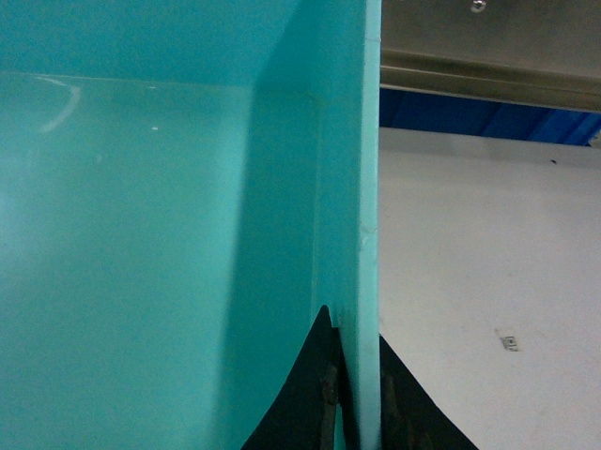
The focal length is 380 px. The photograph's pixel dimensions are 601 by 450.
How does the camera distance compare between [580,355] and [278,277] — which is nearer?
[278,277]

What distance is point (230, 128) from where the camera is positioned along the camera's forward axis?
0.628 ft

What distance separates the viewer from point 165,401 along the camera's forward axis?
154 mm

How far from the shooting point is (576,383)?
0.296m

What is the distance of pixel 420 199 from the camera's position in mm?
376

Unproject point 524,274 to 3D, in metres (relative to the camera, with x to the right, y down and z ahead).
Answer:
(0.202, 0.040, 0.347)

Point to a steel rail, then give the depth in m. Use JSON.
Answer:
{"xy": [489, 67], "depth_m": 0.337}

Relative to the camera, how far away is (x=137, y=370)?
158 millimetres

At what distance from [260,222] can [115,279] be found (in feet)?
0.229

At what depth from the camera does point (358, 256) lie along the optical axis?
0.078 m

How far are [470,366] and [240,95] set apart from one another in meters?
0.260

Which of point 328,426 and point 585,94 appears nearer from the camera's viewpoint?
point 328,426

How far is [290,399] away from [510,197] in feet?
1.307

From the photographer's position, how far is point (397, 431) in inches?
2.44

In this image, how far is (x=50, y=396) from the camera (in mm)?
153

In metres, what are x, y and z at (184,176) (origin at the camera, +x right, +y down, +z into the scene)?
(-0.060, -0.027, 0.184)

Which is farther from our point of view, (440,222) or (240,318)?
(440,222)

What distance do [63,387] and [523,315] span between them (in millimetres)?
335
